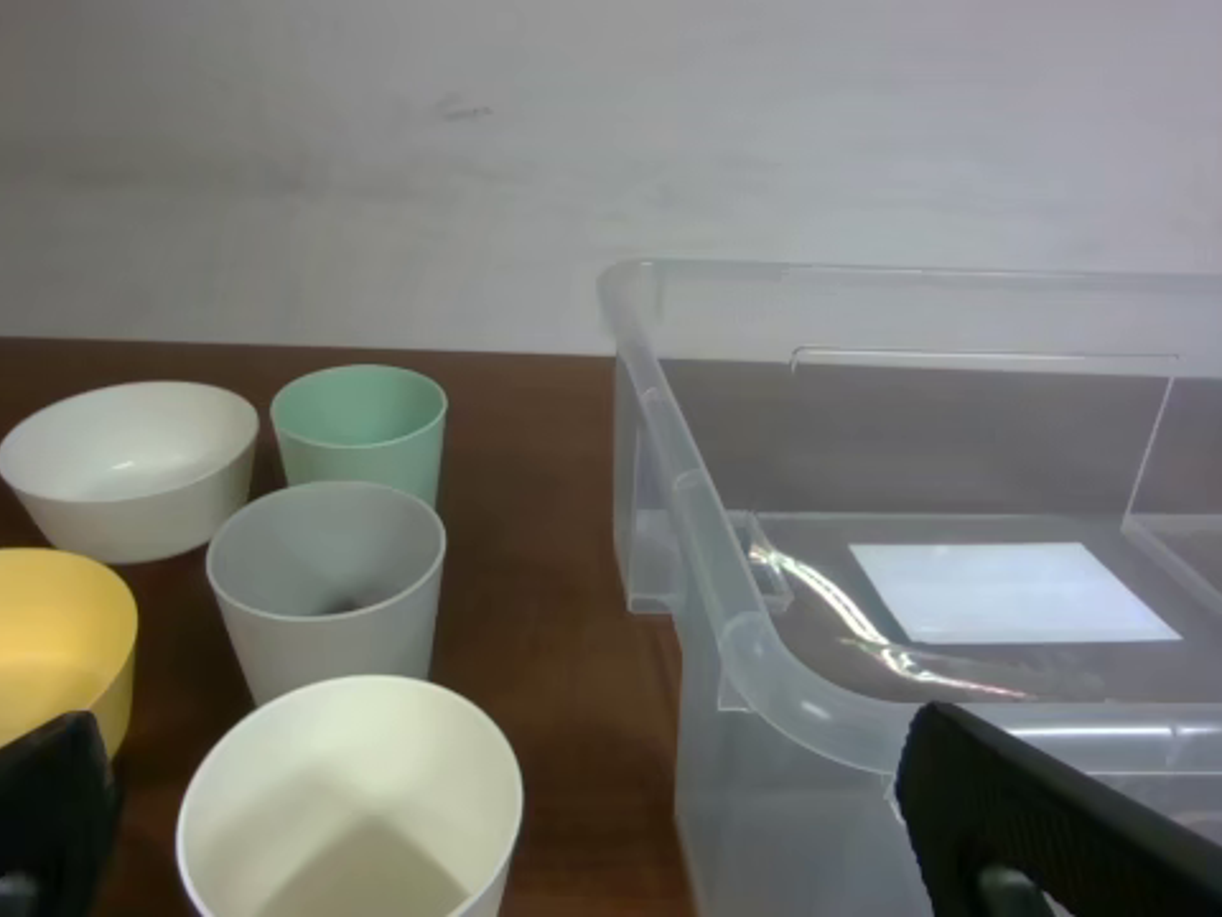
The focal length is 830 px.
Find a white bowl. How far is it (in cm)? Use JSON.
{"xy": [126, 467], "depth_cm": 44.7}
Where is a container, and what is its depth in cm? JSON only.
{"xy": [976, 472], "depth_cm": 43.1}
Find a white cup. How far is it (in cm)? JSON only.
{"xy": [352, 803], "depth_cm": 23.1}
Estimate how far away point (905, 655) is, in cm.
35.2
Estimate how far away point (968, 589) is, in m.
0.390
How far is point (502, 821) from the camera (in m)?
0.204
